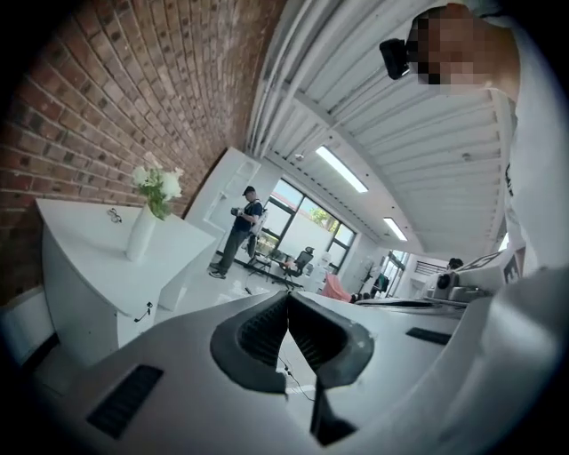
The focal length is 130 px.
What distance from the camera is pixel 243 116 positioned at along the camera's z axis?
153.5 centimetres

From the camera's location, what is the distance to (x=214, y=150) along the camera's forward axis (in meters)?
1.47

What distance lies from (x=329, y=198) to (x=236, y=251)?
2.92 metres

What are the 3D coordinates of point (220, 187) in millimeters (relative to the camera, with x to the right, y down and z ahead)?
(-946, -541, 1778)

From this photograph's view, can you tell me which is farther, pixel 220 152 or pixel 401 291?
pixel 401 291

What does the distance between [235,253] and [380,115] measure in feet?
9.43

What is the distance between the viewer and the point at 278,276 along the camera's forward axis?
3347mm

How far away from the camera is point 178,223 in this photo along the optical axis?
98.2 cm

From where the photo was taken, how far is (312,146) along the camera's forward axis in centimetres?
235.2

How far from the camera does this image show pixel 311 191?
3.67m

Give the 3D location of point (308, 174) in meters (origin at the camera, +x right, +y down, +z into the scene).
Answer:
(0.561, -1.369, 3.451)

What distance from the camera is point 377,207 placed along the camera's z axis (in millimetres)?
3120

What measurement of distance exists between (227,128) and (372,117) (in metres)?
1.84

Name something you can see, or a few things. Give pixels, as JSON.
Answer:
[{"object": "desk", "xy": [84, 262]}]

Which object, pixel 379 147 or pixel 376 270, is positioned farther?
pixel 376 270

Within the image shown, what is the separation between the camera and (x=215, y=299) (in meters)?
1.46

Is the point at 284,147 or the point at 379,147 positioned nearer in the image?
the point at 379,147

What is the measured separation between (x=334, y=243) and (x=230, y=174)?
11.895 feet
